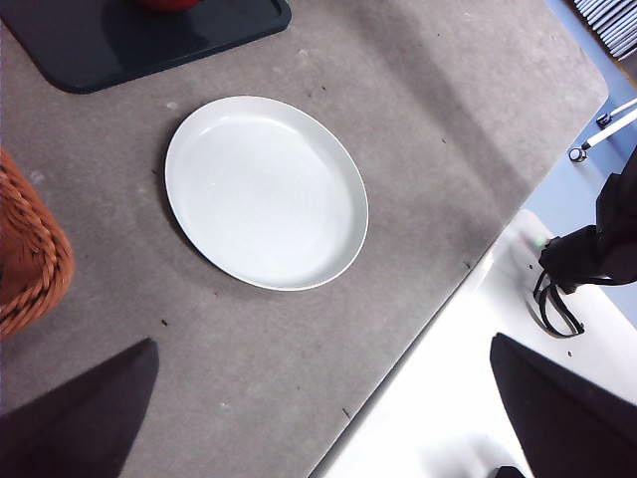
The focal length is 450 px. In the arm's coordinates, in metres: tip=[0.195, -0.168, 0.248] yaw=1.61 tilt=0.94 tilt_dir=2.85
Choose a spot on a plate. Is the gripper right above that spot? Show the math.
Plate: pixel (266, 189)
Spot straight below the gripper: (190, 436)
Gap right in the image ≈ 0.034 m
Gap up in the image ≈ 0.203 m
Image right, in the arm's axes = (cos(yaw), sin(yaw)) = (cos(1.61), sin(1.61)) = (-0.039, 0.999)
Image up, in the arm's axes = (-sin(yaw), cos(yaw)) = (-0.999, -0.039)
Move = gap right · image right + gap up · image up = 0.034 · (-0.039, 0.999) + 0.203 · (-0.999, -0.039) = (-0.204, 0.026) m
Target = tip + move = (0.195, -0.168) + (-0.204, 0.026) = (-0.009, -0.142) m
Distance to move = √((-0.204)² + 0.026²) = 0.206 m
Lined up (within 0.02 m)? 0.206 ≥ 0.02, so no
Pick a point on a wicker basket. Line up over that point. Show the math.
Wicker basket: pixel (36, 258)
Spot straight below the gripper: (190, 436)
Gap right in the image ≈ -0.107 m
Gap up in the image ≈ 0.081 m
Image right, in the arm's axes = (cos(yaw), sin(yaw)) = (cos(1.61), sin(1.61)) = (-0.039, 0.999)
Image up, in the arm's axes = (-sin(yaw), cos(yaw)) = (-0.999, -0.039)
Move = gap right · image right + gap up · image up = -0.107 · (-0.039, 0.999) + 0.081 · (-0.999, -0.039) = (-0.077, -0.110) m
Target = tip + move = (0.195, -0.168) + (-0.077, -0.110) = (0.118, -0.278) m
Distance to move = √((-0.077)² + (-0.110)²) = 0.134 m
Lined up before the move (within 0.02 m)? 0.134 ≥ 0.02, so no
